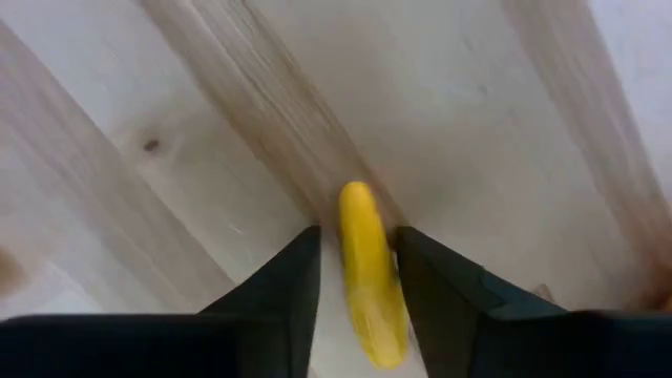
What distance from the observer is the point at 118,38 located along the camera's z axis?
90 millimetres

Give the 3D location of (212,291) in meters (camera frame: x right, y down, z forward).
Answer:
(-0.042, 0.036, 0.116)

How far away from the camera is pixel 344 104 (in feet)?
0.32

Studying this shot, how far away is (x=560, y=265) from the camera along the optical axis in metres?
0.12

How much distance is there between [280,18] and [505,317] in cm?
8.6

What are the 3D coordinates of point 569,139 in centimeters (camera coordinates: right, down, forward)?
(7.1, -1.4, 10.2)

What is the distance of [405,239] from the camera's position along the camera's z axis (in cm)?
10.0

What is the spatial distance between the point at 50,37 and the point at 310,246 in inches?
3.47

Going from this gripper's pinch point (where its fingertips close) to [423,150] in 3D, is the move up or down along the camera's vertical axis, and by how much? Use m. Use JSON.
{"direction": "up", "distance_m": 0.029}

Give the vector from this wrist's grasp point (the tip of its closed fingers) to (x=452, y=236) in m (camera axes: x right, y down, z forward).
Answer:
(0.028, -0.002, 0.003)

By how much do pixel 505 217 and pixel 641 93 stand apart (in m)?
0.05

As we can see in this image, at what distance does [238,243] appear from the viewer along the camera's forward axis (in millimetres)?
110

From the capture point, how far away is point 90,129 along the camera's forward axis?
9.7 centimetres

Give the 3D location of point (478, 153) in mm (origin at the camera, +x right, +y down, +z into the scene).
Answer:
(44, -10, 103)

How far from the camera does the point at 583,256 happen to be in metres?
0.12

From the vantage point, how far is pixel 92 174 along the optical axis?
0.10 m

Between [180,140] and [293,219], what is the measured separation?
4.1 centimetres

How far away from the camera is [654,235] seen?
0.373 feet

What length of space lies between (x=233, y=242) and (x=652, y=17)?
0.14 meters

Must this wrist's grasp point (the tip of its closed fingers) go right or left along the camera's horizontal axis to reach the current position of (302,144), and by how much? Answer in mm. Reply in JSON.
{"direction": "left", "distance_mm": 20}

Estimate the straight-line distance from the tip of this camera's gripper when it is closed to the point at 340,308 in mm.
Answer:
28

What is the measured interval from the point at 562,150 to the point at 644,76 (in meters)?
0.03
